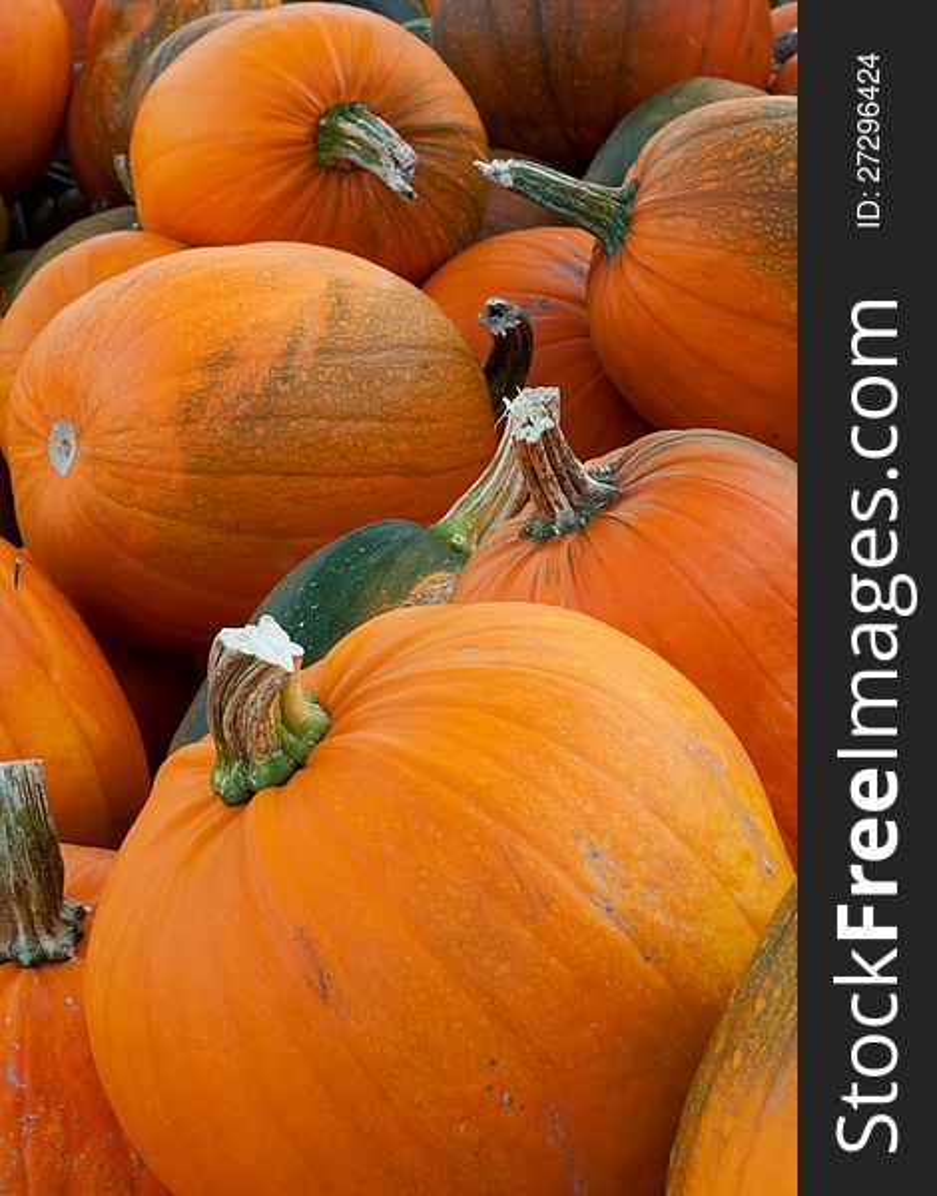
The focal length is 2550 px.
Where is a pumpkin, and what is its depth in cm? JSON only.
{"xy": [668, 567], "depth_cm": 134.3}
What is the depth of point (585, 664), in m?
1.121
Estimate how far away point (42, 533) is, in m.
1.761
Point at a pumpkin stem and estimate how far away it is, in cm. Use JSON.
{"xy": [258, 710], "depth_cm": 109.7}
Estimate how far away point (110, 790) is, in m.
1.558
